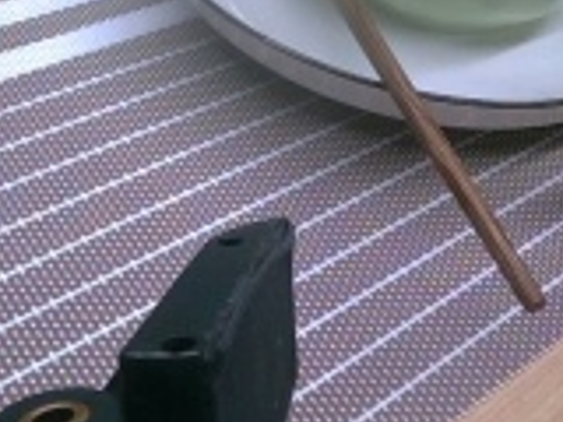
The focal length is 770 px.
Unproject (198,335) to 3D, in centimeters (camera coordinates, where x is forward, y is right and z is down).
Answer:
(7.3, -0.7, 1.2)

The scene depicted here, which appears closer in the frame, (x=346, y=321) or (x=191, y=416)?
(x=191, y=416)

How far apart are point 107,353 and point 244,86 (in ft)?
0.31

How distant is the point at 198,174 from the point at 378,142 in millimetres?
51

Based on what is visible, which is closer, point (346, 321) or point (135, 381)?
point (135, 381)

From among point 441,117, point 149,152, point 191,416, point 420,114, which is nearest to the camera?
point 191,416

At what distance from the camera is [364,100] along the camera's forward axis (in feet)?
0.65

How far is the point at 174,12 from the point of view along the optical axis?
0.25 meters

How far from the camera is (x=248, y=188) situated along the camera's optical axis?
0.21 m

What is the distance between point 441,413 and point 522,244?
5.6 cm

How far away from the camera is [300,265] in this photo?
19.2cm

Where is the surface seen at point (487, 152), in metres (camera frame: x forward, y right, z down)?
(0.220, 0.061, -0.017)

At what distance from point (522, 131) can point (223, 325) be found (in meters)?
0.17

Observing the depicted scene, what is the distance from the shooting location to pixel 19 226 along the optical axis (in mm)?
198

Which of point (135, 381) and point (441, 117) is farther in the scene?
point (441, 117)

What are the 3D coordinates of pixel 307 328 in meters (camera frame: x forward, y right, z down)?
(0.181, 0.007, 0.028)

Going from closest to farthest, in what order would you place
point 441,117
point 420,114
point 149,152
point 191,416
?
point 191,416 < point 420,114 < point 441,117 < point 149,152

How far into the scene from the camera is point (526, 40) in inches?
9.49

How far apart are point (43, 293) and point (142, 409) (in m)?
0.12

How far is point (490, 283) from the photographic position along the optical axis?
190mm

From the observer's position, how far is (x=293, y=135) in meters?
0.22

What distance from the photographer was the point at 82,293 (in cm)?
18.6

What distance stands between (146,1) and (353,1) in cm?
8.4
